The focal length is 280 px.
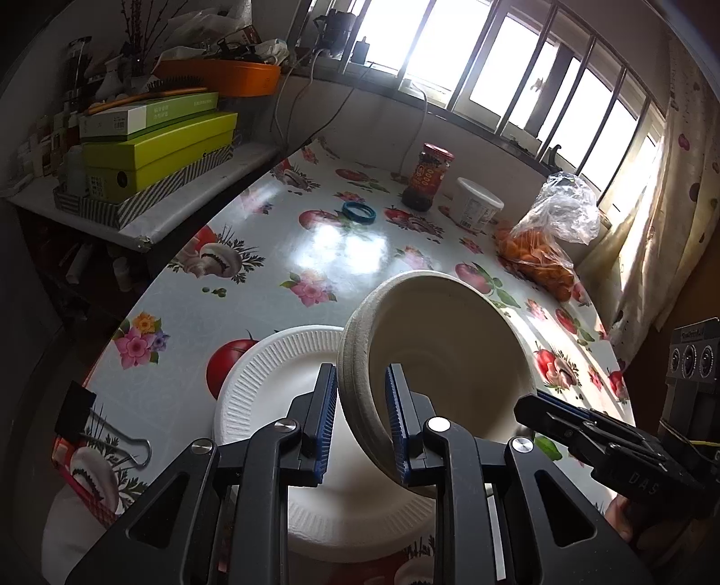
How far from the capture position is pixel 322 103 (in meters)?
0.541

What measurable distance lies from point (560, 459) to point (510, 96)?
0.775 metres

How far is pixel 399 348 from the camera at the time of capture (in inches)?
6.85

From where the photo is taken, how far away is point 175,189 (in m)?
0.346

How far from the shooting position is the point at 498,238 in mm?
552

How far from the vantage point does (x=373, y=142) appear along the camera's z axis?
23.96 inches

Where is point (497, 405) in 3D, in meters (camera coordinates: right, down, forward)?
(0.093, 0.069, 0.158)

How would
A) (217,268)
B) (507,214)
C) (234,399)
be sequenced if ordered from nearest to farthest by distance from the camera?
(234,399), (217,268), (507,214)

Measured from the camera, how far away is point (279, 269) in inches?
11.48

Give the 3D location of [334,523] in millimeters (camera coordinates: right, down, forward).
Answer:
(-14, 127, 121)

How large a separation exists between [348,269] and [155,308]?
21.8 centimetres

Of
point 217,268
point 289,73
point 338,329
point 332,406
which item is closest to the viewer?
point 332,406

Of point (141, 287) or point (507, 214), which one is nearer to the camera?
point (141, 287)

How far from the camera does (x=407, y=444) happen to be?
73mm

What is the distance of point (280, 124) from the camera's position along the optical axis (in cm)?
57.3

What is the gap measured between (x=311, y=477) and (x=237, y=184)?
538mm

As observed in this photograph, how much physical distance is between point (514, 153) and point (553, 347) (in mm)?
519

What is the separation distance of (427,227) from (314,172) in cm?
25.2

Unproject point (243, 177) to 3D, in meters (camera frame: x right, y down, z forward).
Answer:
(-0.229, -0.248, 0.479)

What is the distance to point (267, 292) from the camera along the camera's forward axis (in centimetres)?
26.4

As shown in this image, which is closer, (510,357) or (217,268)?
(510,357)

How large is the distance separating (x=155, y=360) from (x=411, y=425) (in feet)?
0.671
